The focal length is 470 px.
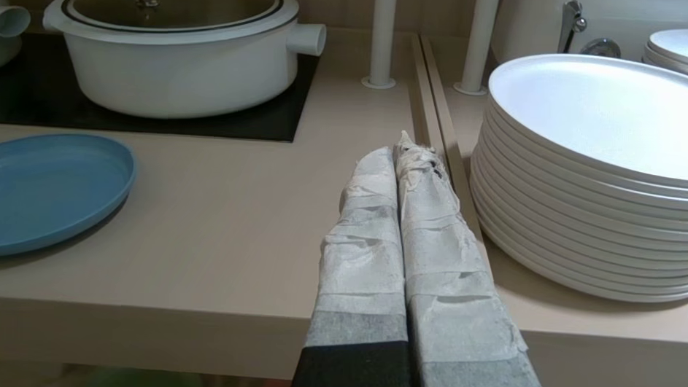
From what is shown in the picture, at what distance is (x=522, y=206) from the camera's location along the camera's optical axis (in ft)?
1.19

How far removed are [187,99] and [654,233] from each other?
50.0cm

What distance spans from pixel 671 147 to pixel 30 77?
0.78m

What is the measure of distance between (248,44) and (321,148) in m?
0.16

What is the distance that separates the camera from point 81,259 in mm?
386

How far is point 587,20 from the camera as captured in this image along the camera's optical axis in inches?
23.01

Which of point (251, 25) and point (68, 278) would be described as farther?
point (251, 25)

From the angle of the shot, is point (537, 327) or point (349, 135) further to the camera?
point (349, 135)

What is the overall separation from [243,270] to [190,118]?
0.903 feet

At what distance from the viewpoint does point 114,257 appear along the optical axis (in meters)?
0.39

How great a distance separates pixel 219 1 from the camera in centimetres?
71.0

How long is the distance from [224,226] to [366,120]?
24.6 centimetres

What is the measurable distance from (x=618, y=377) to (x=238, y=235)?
12.84 inches

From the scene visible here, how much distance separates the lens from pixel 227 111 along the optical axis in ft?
1.96

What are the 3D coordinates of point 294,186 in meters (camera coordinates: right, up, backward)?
(-0.050, 0.008, -0.478)

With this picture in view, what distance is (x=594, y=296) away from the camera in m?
0.37

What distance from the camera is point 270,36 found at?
0.58m

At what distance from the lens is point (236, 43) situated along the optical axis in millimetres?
558

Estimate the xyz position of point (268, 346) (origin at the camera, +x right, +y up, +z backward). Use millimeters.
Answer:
(-57, -116, -358)

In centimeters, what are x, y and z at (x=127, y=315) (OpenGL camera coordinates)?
(-16.1, -9.1, -35.4)

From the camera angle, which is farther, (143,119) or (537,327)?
(143,119)
